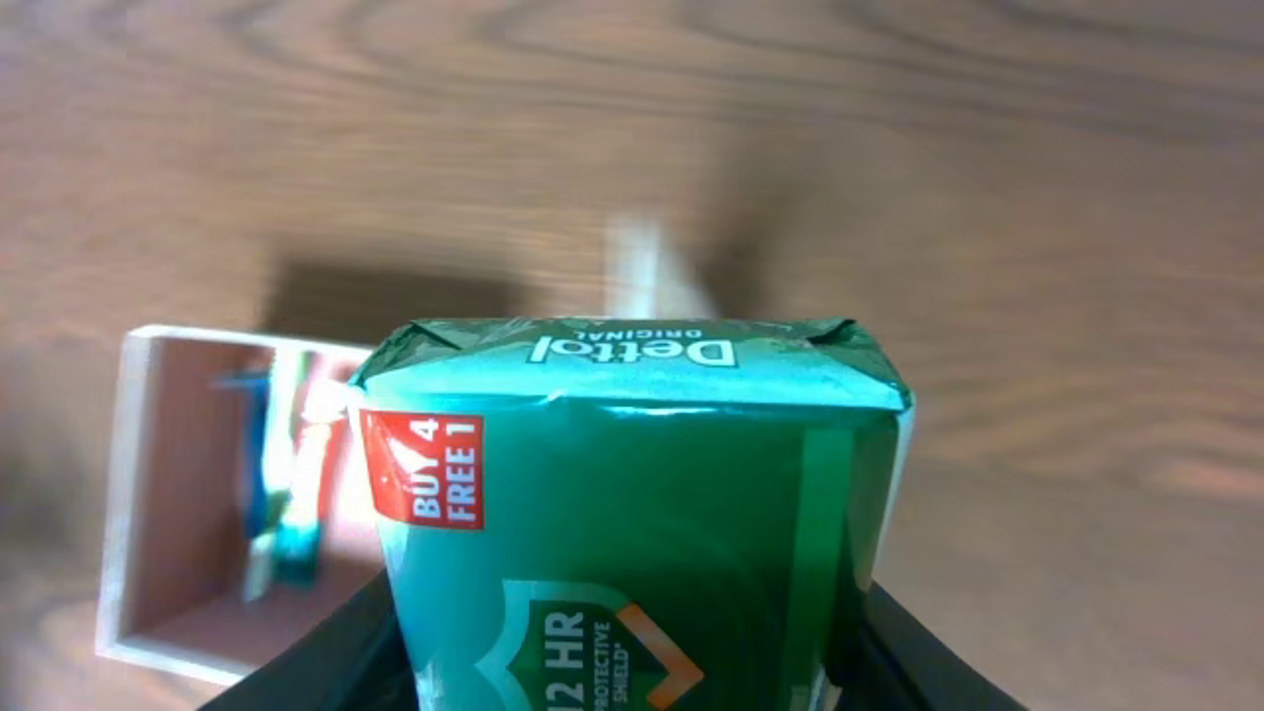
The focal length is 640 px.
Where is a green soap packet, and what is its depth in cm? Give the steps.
Position in the image: (634, 471)
Endpoints: (382, 514), (887, 514)
Apparent span = 887 − 382 = 505 px
Real span ≈ 5.1 cm
Distance = focal length × real span / apparent span = 640 × 5.1 / 505 = 6.5 cm
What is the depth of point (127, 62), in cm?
47.8
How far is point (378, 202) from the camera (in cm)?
44.0
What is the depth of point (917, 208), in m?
0.375
